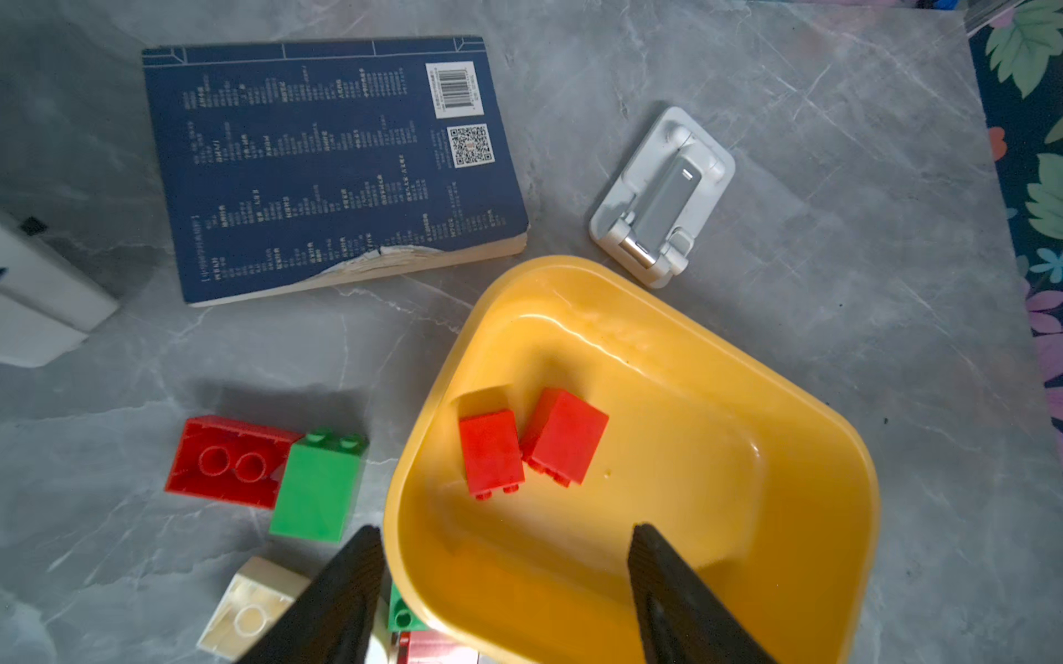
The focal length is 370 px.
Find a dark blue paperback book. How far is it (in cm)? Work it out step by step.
Position in the image: (321, 166)
Endpoints: (162, 179), (502, 123)
Apparent size = √((502 - 162)² + (179 - 123)²) = 345 px
Physical size ≈ 18.2 cm
Depth = focal length × physical size / apparent size = 370 × 18.2 / 345 = 19.5 cm
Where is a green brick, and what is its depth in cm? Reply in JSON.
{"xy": [319, 489], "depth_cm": 17.3}
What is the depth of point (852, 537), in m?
0.200
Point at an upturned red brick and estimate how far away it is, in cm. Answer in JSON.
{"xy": [231, 462], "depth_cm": 17.5}
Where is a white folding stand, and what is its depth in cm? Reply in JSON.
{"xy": [660, 195], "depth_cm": 23.2}
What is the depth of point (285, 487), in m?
0.170
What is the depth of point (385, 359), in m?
0.213
